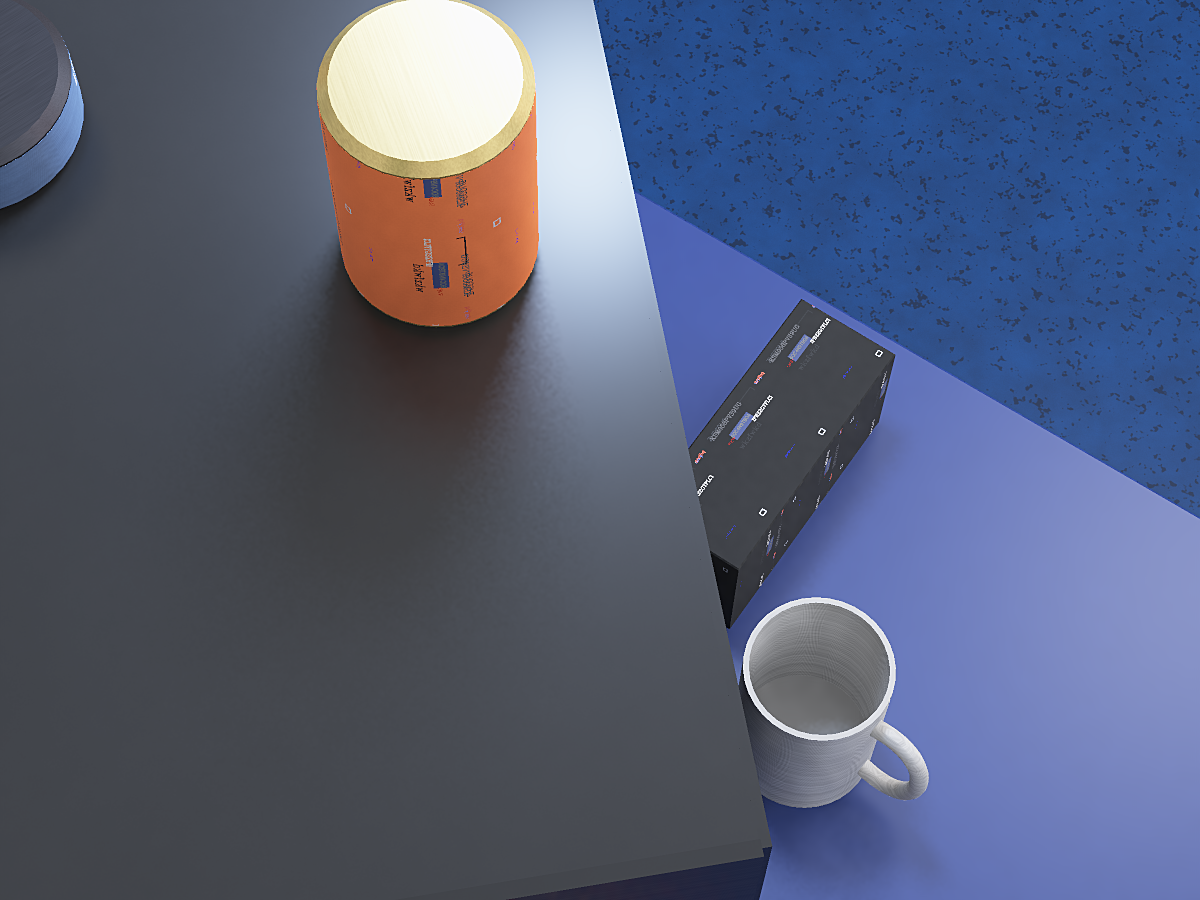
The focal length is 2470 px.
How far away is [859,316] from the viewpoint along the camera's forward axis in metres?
2.29

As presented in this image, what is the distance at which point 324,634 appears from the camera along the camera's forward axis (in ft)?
2.83

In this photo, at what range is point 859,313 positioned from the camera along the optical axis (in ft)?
7.51

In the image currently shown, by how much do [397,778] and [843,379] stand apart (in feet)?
1.96

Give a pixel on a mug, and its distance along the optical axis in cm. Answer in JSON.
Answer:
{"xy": [822, 693], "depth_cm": 138.6}

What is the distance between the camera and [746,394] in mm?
1376

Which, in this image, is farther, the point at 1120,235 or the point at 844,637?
the point at 1120,235

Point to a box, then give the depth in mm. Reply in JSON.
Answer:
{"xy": [783, 444], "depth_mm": 1363}

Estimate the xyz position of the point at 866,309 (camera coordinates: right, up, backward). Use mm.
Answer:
(247, 130, -2291)

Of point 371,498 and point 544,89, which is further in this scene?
point 544,89

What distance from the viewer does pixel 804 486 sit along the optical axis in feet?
4.48

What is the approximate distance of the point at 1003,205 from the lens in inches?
92.22

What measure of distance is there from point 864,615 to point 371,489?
1.529ft

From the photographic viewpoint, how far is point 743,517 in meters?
1.34

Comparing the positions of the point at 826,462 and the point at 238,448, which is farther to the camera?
the point at 826,462

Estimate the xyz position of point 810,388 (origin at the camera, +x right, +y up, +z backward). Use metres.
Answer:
(0.117, 0.034, -1.378)

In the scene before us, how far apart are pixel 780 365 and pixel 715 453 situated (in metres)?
0.07

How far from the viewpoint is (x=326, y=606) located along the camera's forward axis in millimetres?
867

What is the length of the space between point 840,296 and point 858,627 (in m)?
1.02
